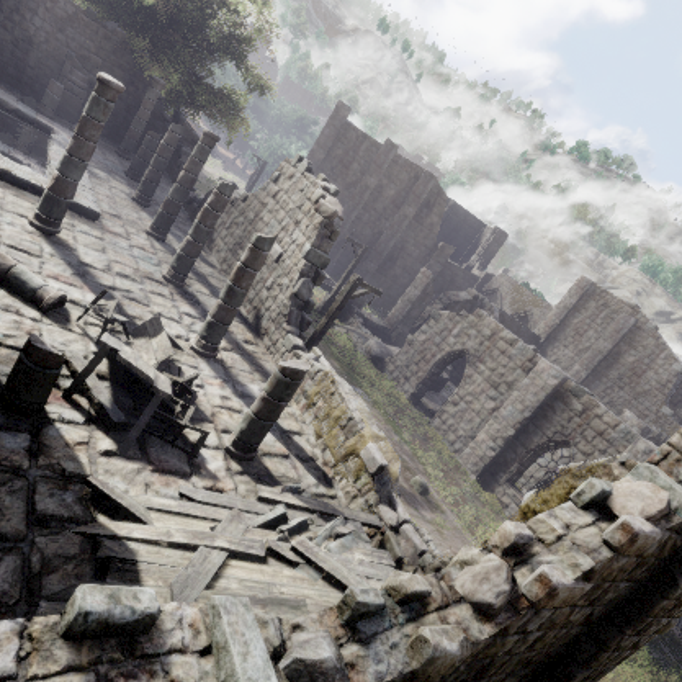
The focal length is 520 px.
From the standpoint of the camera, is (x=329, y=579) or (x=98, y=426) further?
(x=98, y=426)

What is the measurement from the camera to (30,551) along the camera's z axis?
19.7 feet

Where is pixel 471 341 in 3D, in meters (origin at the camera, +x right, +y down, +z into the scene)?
(6.33, 0.04, 25.04)

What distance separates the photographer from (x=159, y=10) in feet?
85.4

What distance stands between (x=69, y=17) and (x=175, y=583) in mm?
27368

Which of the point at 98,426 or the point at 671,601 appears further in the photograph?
the point at 98,426

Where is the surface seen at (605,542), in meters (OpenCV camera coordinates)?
(2.77, 2.10, 5.28)

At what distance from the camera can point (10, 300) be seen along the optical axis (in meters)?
10.0

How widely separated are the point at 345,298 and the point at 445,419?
971 cm

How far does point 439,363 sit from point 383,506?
16.3m

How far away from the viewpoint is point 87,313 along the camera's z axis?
35.2ft

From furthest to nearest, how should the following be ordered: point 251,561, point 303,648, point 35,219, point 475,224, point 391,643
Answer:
1. point 475,224
2. point 35,219
3. point 251,561
4. point 391,643
5. point 303,648

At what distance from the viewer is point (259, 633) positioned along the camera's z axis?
395 cm

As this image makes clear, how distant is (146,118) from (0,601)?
81.0ft

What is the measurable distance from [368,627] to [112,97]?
1276 cm

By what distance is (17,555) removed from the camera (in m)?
5.87

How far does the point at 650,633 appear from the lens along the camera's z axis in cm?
673

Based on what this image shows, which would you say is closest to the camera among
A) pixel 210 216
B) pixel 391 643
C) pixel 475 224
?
pixel 391 643

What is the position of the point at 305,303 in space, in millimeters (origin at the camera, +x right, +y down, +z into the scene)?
(-1030, -1074, 15497)

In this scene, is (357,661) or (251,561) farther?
(251,561)

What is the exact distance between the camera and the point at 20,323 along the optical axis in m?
9.63

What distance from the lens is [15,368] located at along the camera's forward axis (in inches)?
295

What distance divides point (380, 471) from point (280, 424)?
2.77 m
